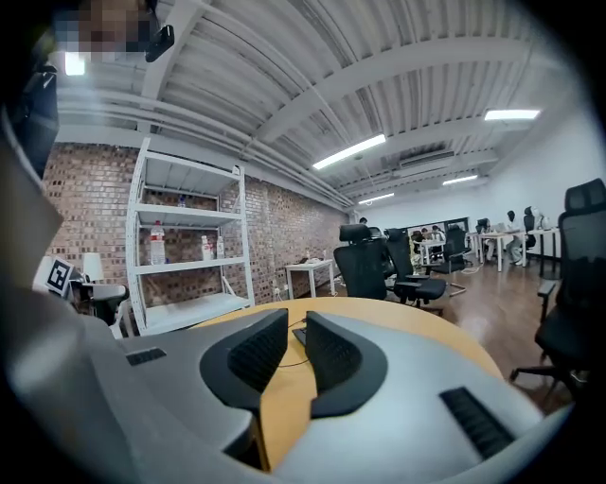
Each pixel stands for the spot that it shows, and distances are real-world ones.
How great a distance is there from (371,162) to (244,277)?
3.533 metres

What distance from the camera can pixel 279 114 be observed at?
4.884ft

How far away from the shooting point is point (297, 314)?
603 millimetres

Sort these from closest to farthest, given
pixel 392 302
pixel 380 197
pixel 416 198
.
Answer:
1. pixel 392 302
2. pixel 416 198
3. pixel 380 197

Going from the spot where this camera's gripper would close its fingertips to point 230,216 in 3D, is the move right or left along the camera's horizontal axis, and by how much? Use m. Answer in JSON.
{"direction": "left", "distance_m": 0.639}

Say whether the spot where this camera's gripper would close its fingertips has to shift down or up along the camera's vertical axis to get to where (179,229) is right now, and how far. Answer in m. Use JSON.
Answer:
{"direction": "up", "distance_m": 0.174}

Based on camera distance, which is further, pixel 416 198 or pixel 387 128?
pixel 416 198

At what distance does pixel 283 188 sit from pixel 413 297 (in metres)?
2.657

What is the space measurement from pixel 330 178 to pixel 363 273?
10.104 ft

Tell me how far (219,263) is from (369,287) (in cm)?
129.6

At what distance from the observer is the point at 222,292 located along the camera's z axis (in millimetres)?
1542

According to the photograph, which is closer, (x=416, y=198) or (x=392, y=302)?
(x=392, y=302)

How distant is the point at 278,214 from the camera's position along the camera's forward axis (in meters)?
2.513

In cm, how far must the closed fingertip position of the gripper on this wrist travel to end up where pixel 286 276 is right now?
246.0

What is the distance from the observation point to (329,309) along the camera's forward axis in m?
0.607

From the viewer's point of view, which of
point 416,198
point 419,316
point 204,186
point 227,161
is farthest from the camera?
point 416,198

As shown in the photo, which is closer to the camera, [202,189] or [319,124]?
[202,189]

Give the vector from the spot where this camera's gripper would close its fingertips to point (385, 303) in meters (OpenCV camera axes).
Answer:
(0.373, 0.229, 0.444)

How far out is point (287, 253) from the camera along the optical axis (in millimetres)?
2567

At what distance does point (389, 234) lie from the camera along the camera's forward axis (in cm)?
149.6

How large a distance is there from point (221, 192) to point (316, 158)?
6.817ft

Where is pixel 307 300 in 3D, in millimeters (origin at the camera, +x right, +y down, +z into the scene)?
(24, 337, 770)

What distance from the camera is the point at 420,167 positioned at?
8.293 ft

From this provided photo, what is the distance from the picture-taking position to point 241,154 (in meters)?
1.828

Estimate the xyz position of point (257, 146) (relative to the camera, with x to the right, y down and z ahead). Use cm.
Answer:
(-66.6, -135.7, 180.7)

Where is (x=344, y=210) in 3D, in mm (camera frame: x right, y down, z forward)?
(1481, -1085, 4986)

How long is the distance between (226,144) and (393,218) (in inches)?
175.67
